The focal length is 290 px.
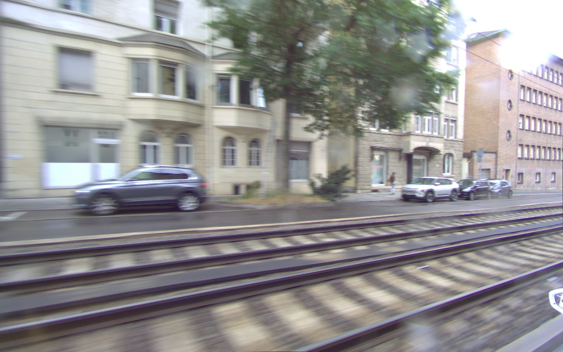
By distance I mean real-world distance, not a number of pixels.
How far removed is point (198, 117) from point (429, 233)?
39.8ft

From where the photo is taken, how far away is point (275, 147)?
18.2 metres

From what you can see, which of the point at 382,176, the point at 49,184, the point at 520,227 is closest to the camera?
the point at 520,227

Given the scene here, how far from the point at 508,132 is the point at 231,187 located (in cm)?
3408

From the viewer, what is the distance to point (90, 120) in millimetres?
12953

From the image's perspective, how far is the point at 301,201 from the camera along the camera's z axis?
13308 mm

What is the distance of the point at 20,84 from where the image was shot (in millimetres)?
11692

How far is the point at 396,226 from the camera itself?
356 inches

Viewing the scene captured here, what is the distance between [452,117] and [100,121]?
28.4m

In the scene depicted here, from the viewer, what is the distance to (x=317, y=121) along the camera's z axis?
15809 millimetres

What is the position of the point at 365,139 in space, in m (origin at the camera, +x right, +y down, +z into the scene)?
(6.20, -2.78, 21.81)

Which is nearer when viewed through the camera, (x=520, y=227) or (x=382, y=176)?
(x=520, y=227)

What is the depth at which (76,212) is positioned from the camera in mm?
9540

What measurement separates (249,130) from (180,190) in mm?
7035

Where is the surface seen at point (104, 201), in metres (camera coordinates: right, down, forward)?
(-5.83, 0.74, 9.42)

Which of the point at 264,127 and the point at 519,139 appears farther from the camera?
the point at 519,139

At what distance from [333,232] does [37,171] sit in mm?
12527

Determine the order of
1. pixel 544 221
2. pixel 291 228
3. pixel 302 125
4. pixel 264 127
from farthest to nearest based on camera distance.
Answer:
pixel 302 125, pixel 264 127, pixel 544 221, pixel 291 228

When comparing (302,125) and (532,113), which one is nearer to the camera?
(302,125)

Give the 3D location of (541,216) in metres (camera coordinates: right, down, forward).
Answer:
(10.41, 1.50, 11.68)

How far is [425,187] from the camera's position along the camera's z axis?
708 inches

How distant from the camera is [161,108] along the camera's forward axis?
13976 mm

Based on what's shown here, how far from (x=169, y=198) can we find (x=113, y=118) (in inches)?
233
